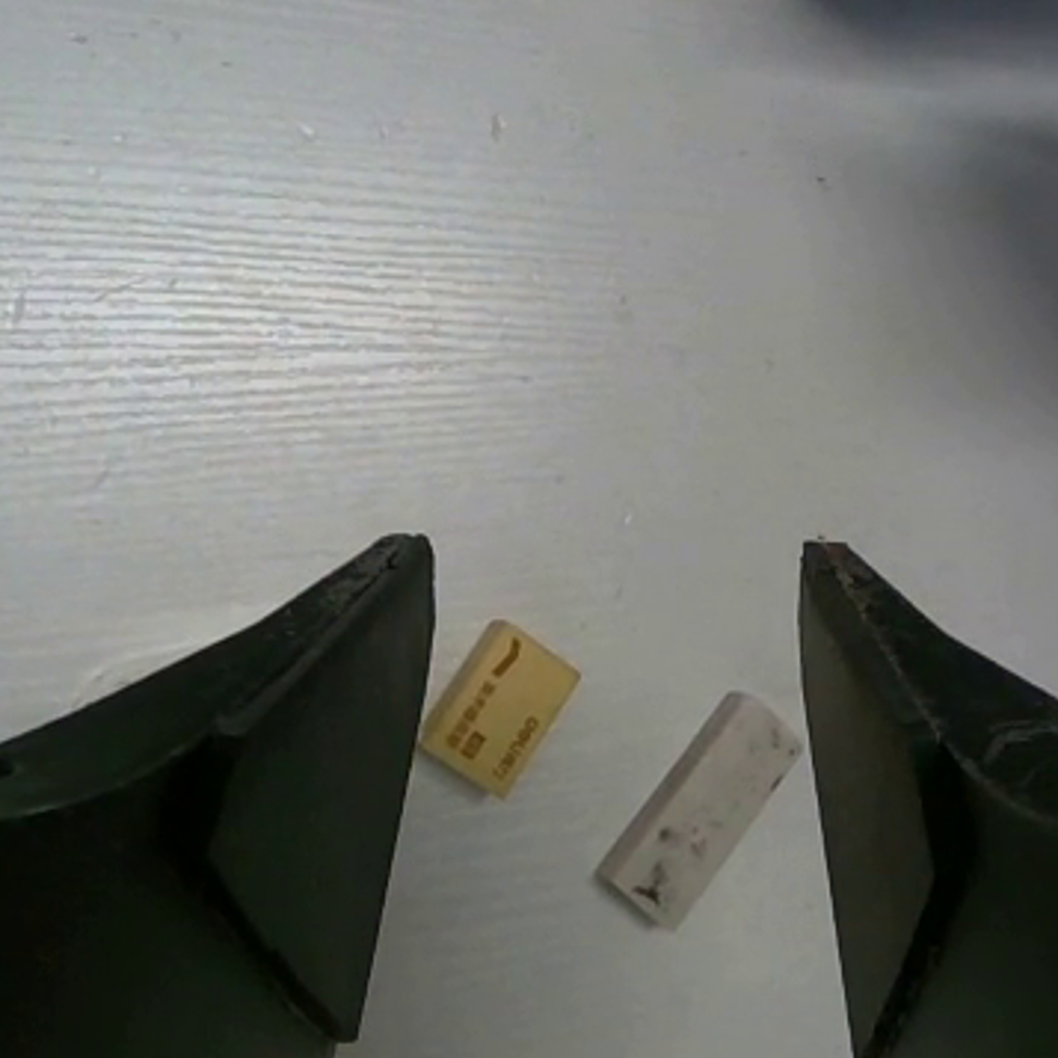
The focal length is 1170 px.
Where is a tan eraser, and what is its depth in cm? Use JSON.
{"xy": [502, 703], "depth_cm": 25.2}
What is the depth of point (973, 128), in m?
0.338
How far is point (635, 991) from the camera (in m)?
0.270
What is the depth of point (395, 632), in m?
0.128
